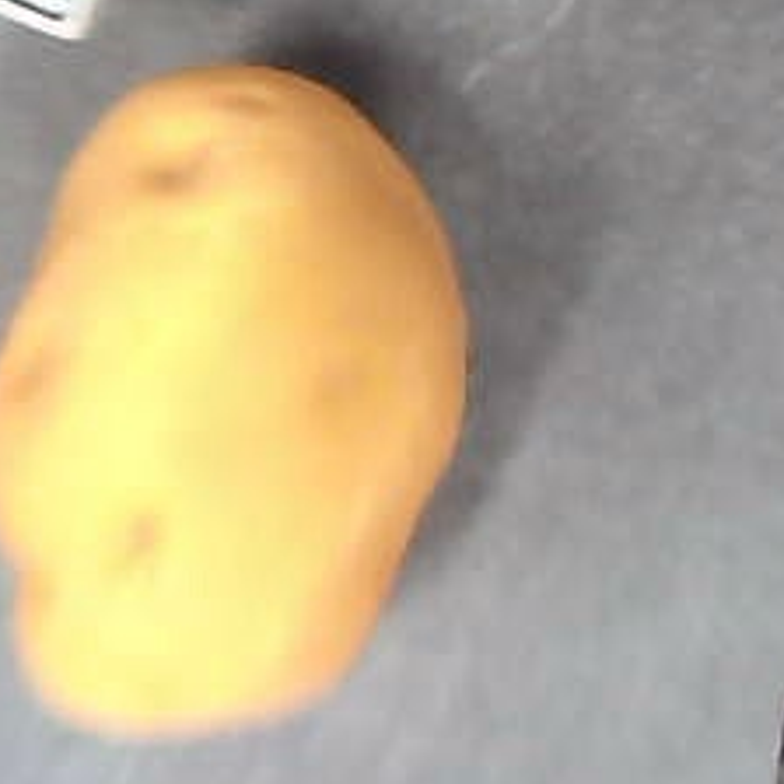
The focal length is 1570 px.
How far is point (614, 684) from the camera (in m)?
0.249
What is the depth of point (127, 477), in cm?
20.2
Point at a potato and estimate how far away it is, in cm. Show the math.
Pixel: (222, 404)
Edge pixels: (99, 731), (340, 99)
Size in the image = sqrt((340 - 99)**2 + (731 - 99)**2) = 676 px
Real size ~ 9.2 cm
Distance from the camera = focal length * real size / size in the image = 1570 * 9.2 / 676 = 21.4 cm
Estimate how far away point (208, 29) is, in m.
0.255
